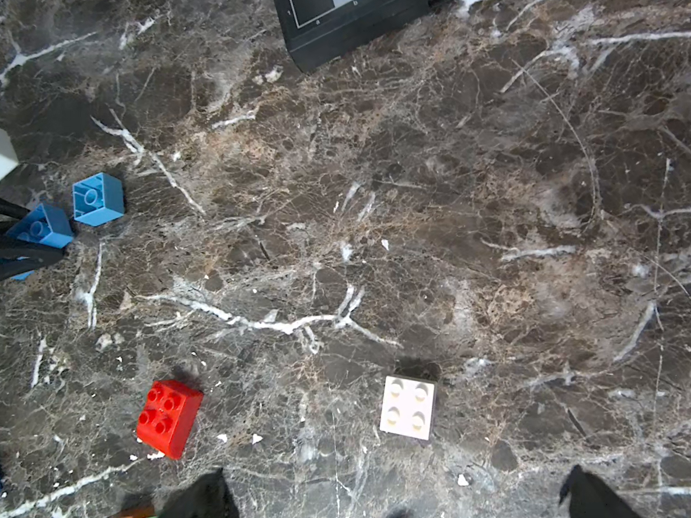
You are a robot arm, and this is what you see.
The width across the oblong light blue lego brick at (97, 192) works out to 0.043 meters.
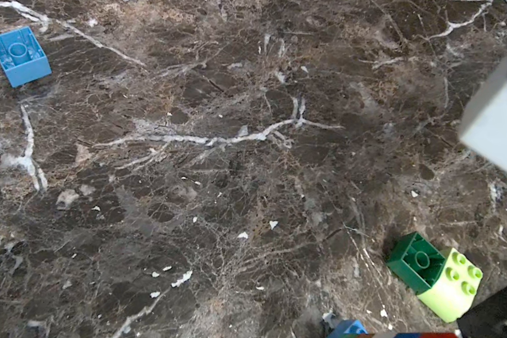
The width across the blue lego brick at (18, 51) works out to 0.032 meters.
